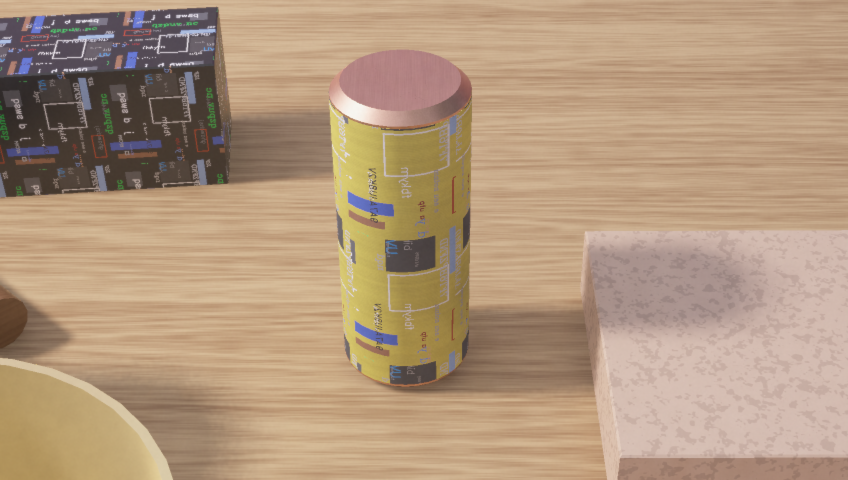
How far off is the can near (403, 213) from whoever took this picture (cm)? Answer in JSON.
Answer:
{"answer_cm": 48.0}
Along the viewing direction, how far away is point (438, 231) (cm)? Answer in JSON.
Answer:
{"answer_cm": 49.0}
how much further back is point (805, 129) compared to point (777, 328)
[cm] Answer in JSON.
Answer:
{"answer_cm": 18.1}
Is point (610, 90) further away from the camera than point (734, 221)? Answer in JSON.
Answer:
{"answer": true}
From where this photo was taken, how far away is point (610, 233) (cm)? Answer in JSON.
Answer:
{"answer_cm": 56.6}
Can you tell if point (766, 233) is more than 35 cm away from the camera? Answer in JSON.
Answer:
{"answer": true}
